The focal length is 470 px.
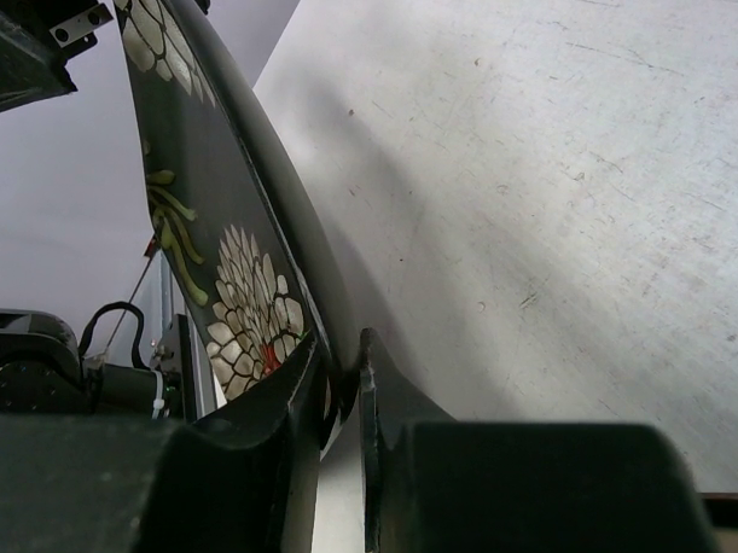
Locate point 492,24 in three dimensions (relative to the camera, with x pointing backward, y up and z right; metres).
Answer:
(-0.226, 0.119, 0.058)

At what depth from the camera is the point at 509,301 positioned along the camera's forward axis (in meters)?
0.17

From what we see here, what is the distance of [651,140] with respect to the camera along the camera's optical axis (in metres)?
0.14

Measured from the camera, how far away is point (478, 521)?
0.03m

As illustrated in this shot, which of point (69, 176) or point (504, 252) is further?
point (69, 176)

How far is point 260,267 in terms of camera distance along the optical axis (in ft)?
0.62

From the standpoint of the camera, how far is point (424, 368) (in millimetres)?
188

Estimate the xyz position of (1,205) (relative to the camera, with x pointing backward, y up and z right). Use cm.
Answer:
(-54.7, 8.3, -43.1)

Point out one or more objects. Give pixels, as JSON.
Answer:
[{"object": "plate", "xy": [209, 196]}]

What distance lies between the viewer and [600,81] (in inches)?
6.57

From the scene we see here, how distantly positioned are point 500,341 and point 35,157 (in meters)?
0.58

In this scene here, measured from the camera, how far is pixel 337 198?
0.948 feet

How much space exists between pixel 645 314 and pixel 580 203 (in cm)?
4.5

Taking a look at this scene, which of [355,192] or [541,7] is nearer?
[541,7]

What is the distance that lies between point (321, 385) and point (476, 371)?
7.2 cm

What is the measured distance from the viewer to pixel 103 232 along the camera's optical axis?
60.9 centimetres

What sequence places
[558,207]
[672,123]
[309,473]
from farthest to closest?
[558,207]
[672,123]
[309,473]
